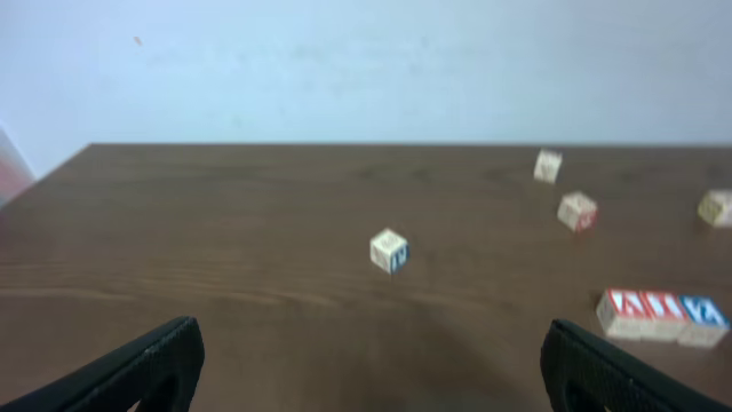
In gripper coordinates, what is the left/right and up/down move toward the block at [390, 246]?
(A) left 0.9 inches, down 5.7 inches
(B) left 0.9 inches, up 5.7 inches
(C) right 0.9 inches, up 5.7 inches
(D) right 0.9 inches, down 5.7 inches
D
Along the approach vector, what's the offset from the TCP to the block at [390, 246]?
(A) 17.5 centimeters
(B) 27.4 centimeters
B
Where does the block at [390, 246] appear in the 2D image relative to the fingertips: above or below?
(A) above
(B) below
A
